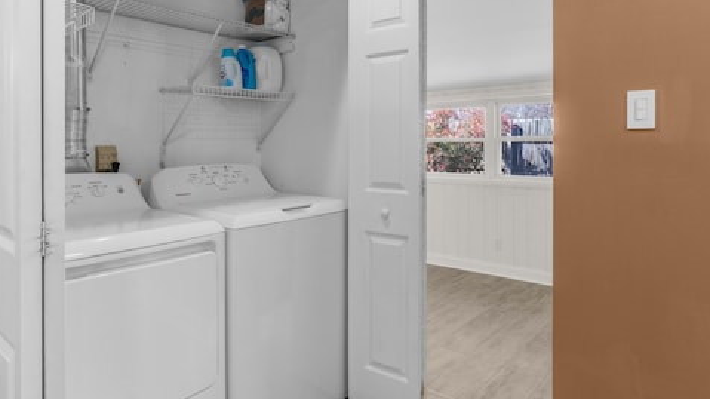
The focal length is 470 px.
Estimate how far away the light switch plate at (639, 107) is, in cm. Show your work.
Endpoints: (640, 90), (640, 130)
Physical span ≈ 14.0 cm
Span in the image = 130 - 90 = 40 px
Distance = focal length × physical span / span in the image = 470 × 14.0 / 40 = 164.5 cm
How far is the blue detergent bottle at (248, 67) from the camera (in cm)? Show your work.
Endpoints: (243, 46), (252, 90)
Physical span ≈ 24.6 cm
Span in the image = √((252 - 243)² + (90 - 46)²) = 45 px
Distance = focal length × physical span / span in the image = 470 × 24.6 / 45 = 256.9 cm
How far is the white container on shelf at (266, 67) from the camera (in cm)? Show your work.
Endpoints: (264, 46), (272, 93)
Physical span ≈ 26.6 cm
Span in the image = √((272 - 264)² + (93 - 46)²) = 48 px
Distance = focal length × physical span / span in the image = 470 × 26.6 / 48 = 260.5 cm
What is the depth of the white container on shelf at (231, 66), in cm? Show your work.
Endpoints: (230, 48), (232, 88)
Physical span ≈ 21.7 cm
Span in the image = √((232 - 230)² + (88 - 48)²) = 40 px
Distance = focal length × physical span / span in the image = 470 × 21.7 / 40 = 255.0 cm
